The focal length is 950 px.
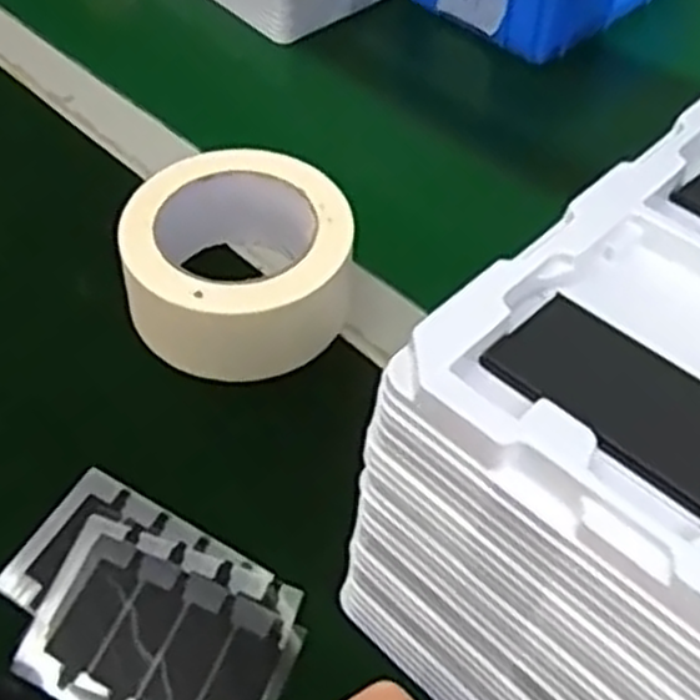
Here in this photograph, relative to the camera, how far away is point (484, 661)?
0.323 meters

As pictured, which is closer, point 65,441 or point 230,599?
point 230,599

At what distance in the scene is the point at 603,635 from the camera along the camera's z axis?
0.270 metres

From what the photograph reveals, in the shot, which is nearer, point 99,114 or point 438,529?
point 438,529

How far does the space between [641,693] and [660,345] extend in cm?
9.4

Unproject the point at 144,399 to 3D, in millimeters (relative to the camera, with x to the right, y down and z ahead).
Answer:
(-101, 24, 457)

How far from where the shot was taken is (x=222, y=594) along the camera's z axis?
1.249 ft

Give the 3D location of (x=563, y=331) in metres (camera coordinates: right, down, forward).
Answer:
(0.061, -0.006, 0.294)

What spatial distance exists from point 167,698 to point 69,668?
0.129 feet

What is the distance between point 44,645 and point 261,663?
8.3 centimetres

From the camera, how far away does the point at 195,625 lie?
37.2 cm

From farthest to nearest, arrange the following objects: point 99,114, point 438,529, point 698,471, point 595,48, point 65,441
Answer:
point 595,48
point 99,114
point 65,441
point 438,529
point 698,471

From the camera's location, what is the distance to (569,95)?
65.8 cm

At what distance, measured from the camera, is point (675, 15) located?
0.686 metres

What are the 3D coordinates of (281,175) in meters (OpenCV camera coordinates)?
(-0.034, -0.086, 0.461)

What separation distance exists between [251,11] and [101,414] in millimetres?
339

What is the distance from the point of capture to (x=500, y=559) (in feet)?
0.933

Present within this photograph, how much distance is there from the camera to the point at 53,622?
36.6cm

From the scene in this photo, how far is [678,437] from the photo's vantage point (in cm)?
27.2

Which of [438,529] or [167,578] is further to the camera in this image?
[167,578]

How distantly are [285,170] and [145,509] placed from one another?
0.176 metres

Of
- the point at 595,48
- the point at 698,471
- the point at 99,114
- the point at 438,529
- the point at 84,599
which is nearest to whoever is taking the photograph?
the point at 698,471
